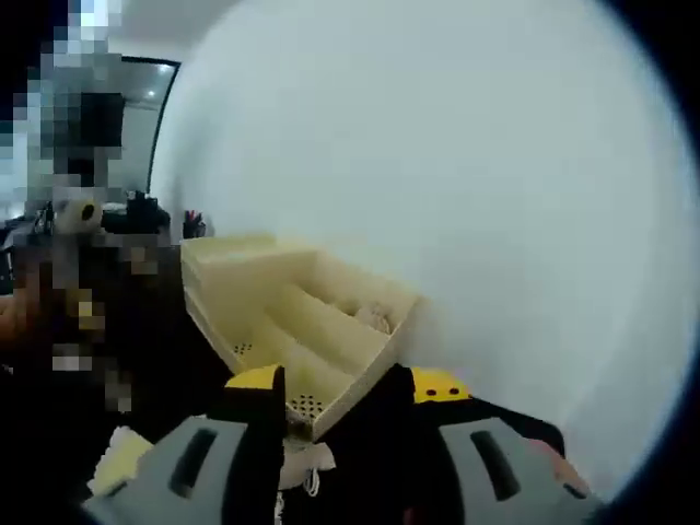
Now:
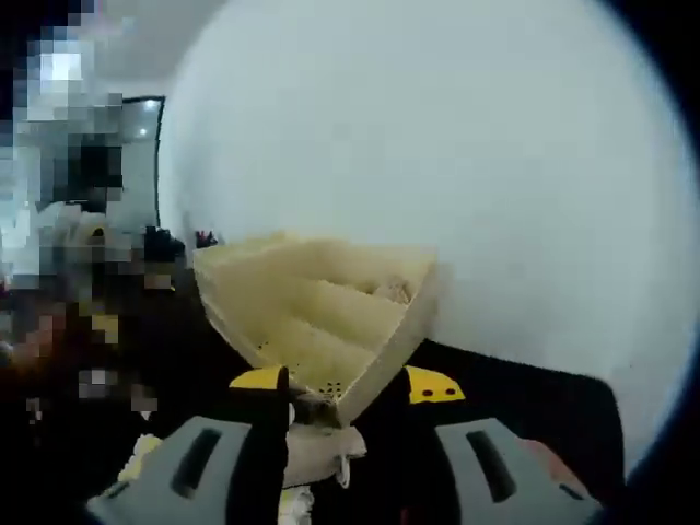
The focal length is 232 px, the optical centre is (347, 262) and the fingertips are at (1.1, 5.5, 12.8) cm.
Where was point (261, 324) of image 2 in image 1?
[243, 328]
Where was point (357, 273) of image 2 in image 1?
[340, 290]
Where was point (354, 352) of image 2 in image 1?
[336, 375]
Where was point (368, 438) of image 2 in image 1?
[336, 455]
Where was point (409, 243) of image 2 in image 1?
[398, 273]
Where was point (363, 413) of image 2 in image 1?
[328, 432]
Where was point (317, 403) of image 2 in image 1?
[299, 420]
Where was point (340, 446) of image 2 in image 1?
[313, 459]
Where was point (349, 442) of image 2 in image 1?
[320, 456]
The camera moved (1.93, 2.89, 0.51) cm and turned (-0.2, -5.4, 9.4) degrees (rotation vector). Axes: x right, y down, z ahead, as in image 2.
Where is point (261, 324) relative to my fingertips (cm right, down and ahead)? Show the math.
In image 1: (243, 328)
Lens distortion: too large to triangulate
Estimated depth ≈ 34.4 cm
Right of the camera ≈ -13.7 cm
Down from the camera ≈ 9.9 cm
From the fingertips = (right, down, depth) - fingertips = (-13.7, 9.9, 34.4) - (1.1, 5.5, 12.8) = (-14.8, 4.4, 21.6) cm
Between the fingers? no
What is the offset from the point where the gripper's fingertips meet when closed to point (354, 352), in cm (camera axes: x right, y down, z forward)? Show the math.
In image 1: (336, 375)
Lens distortion: too large to triangulate
Estimated depth ≈ 25.7 cm
Right of the camera ≈ 0.8 cm
Down from the camera ≈ 10.6 cm
From the fingertips = (right, down, depth) - fingertips = (0.8, 10.6, 25.7) - (1.1, 5.5, 12.8) = (-0.3, 5.1, 12.9) cm
Between the fingers? no
